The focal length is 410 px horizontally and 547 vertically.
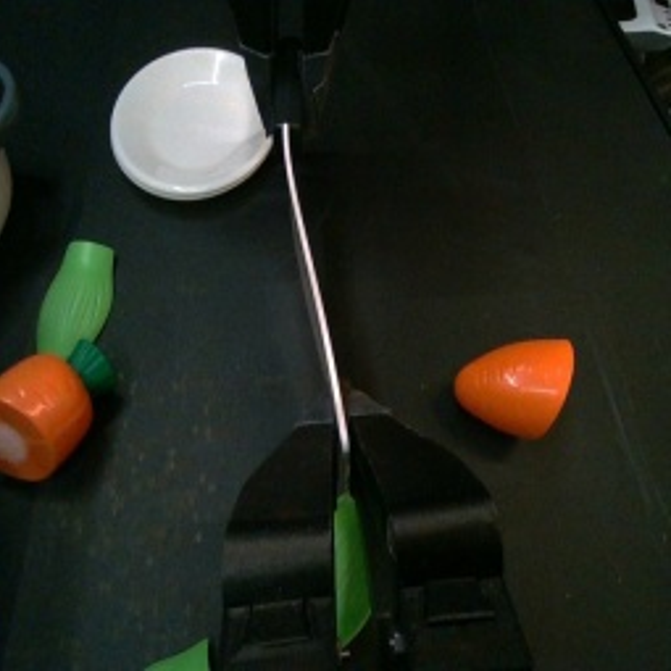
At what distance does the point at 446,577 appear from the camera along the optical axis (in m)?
0.071

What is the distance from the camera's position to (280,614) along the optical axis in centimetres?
6.9

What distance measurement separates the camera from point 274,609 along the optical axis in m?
0.070

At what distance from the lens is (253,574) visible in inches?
2.73

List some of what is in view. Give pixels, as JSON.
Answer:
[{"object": "cleaver", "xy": [311, 261]}, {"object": "plate", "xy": [193, 122]}]

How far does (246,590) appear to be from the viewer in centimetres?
6.9

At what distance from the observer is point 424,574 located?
7.1cm
